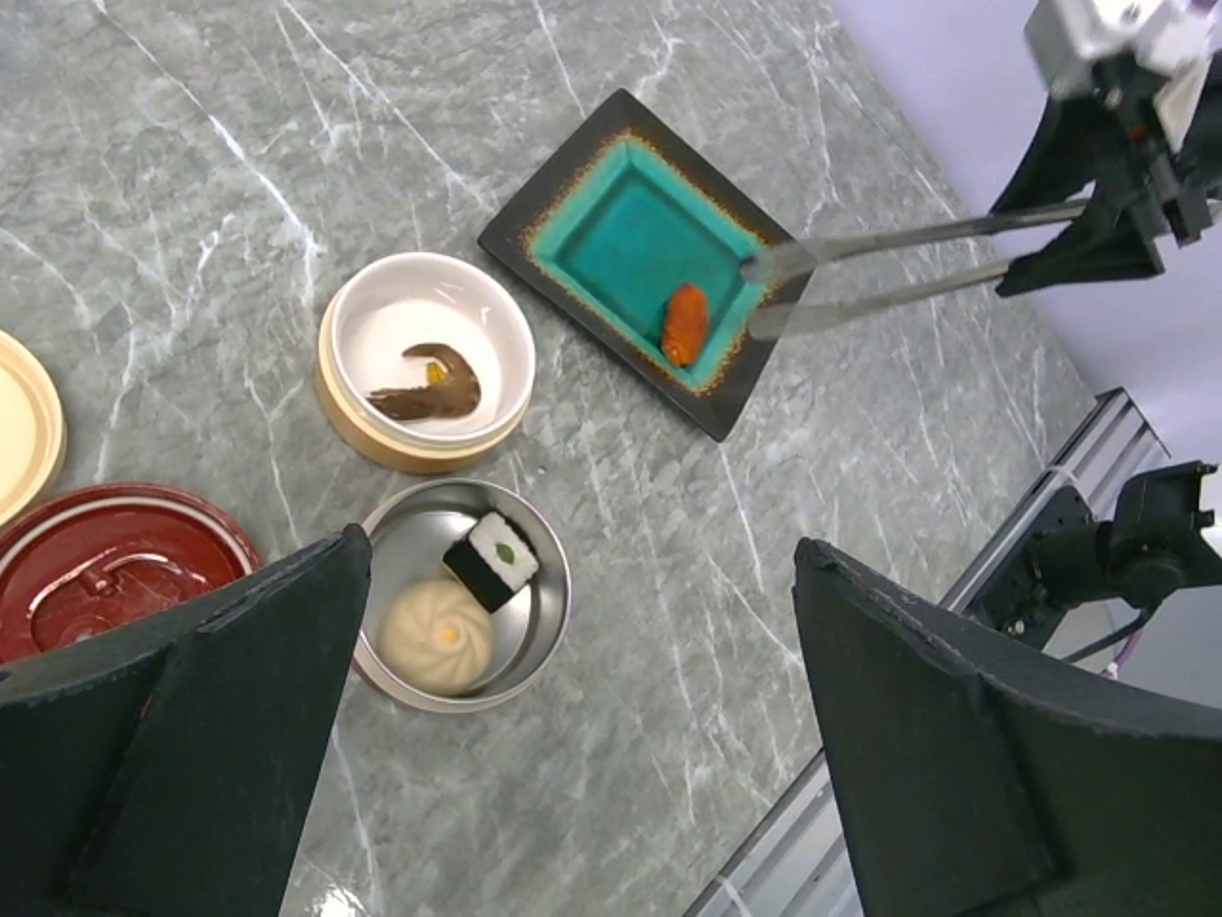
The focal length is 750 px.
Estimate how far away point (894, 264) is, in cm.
68.8
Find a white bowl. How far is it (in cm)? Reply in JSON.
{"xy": [417, 297], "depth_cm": 42.7}
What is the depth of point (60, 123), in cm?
39.6
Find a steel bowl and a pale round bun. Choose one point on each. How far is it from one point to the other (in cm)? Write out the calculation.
Steel bowl: at (417, 524), depth: about 39.9 cm
Pale round bun: at (434, 639), depth: about 35.8 cm
Offset in the image plane: about 5.5 cm
Depth offset = 39.9 - 35.8 = 4.1 cm
Straight-line distance = sqrt(offset in the image plane^2 + depth offset^2) = sqrt(5.5^2 + 4.1^2) = 6.9 cm
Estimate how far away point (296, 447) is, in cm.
40.0
